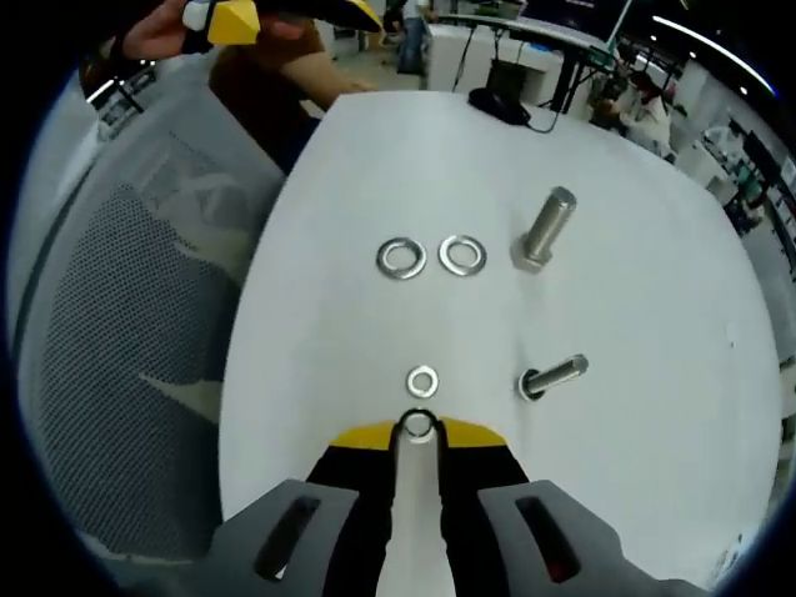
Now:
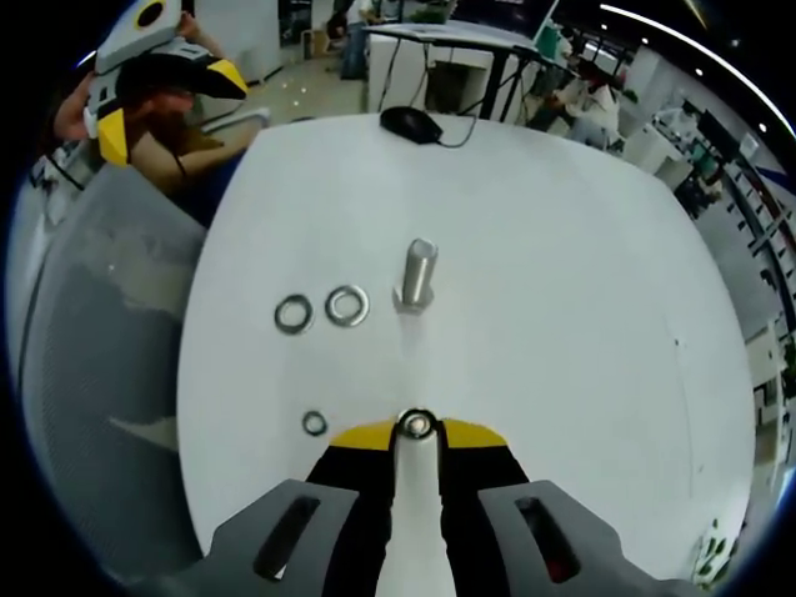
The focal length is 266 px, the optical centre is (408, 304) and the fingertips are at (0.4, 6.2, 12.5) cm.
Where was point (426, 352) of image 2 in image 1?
[545, 312]
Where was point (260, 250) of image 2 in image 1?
[357, 193]
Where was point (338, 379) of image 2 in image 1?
[452, 332]
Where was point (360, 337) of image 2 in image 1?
[476, 290]
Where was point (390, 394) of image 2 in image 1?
[510, 353]
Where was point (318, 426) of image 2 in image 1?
[427, 387]
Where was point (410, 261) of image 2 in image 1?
[548, 206]
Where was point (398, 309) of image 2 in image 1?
[515, 264]
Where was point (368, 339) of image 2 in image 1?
[484, 293]
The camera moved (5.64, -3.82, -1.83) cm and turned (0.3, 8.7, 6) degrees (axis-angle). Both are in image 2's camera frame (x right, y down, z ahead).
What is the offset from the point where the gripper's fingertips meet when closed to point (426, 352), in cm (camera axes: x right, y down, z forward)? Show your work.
Match in image 1: (545, 312)
Lens distortion: too large to triangulate
Estimated depth ~ 20.2 cm
Right of the camera = (x - centre x) * depth / focal length = (426 - 408) * 20.2 / 266 = 1.4 cm
Down from the camera = (y - centre y) * depth / focal length = (352 - 304) * 20.2 / 266 = 3.6 cm
Offset = (right, down, depth) - fingertips = (1.4, 3.6, 20.2) - (0.4, 6.2, 12.5) = (1.0, -2.6, 7.7) cm
Is that point where the fingertips would close? no
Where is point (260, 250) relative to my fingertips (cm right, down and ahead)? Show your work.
Match in image 1: (357, 193)
Lens distortion: large, but it mostly cancels out here
Without the rotation = (357, 193) rotated by (-0.3, -8.7, -6) degrees = (302, 198)
Shift in y = 198 - 250 = -52 px
Pixels from centre = 198 - 304 = -106 px
Depth = (focal length * move down - pixels from centre * move ahead) / shift = (266 * (-3.82) - (-106) * (-1.83)) / (-52) = (-1016.12 - 193.98) / (-52) = -1210.1 / (-52) = 23.3 cm
Right of the camera ~ -14.8 cm
Down from the camera ~ -5.5 cm
Offset = (right, down, depth) - fingertips = (-14.8, -5.5, 23.3) - (0.4, 6.2, 12.5) = (-15.2, -11.7, 10.8) cm
Is that point where the fingertips would close? no
